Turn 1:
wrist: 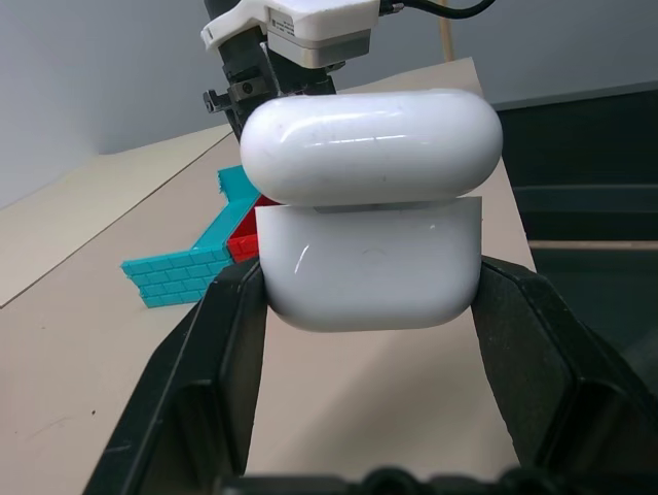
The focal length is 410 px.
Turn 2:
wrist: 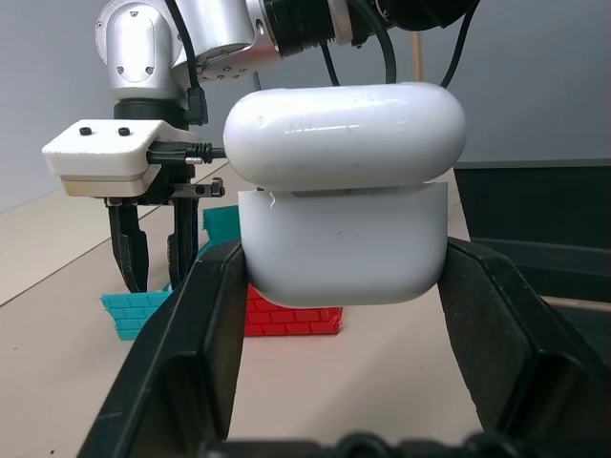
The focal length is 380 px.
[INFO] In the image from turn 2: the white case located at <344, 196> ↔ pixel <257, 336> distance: 15.7 cm
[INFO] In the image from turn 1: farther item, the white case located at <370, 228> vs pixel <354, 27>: Pixel <354, 27>
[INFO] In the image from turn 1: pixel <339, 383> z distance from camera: 14.9 cm
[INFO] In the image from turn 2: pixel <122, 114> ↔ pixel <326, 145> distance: 21.5 cm
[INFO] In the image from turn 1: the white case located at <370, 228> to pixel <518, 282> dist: 3.0 cm
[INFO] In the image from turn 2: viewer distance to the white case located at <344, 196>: 8.2 cm
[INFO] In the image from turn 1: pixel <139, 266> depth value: 22.4 cm
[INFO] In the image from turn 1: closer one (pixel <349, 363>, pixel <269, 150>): Pixel <269, 150>
